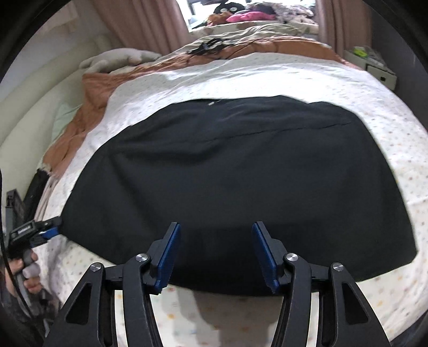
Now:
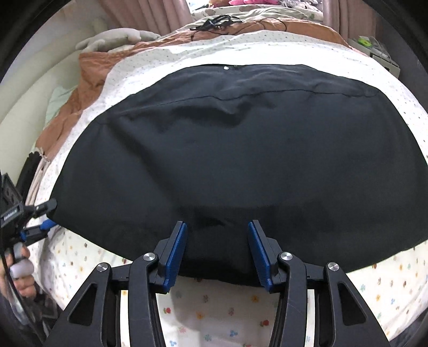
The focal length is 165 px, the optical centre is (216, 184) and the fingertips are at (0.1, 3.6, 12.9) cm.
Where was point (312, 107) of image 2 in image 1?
[282, 143]
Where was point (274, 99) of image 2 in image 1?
[245, 140]
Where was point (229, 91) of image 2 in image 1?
[206, 134]
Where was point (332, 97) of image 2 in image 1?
[302, 132]
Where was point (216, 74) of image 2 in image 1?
[199, 113]
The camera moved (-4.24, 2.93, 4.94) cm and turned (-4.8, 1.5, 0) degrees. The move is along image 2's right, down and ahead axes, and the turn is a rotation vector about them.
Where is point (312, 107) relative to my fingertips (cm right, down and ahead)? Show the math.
Same point in image 1: (282, 143)
Lens distortion: too large to triangulate
Depth by eye ≈ 17.5 cm
Right of the camera ≈ 12.8 cm
Down from the camera ≈ -10.2 cm
Offset = (right, down, depth) − fingertips = (12.8, -10.2, 17.5) − (0.1, 3.6, 12.9) = (12.7, -13.8, 4.6) cm
Between the fingers? no
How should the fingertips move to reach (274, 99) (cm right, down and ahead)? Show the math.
Same point in image 1: (245, 140)
Lens distortion: too large to triangulate
Depth by eye ≈ 19.7 cm
Right of the camera ≈ 8.0 cm
Down from the camera ≈ -11.8 cm
Offset = (right, down, depth) − fingertips = (8.0, -11.8, 19.7) − (0.1, 3.6, 12.9) = (7.9, -15.4, 6.8) cm
Between the fingers? no
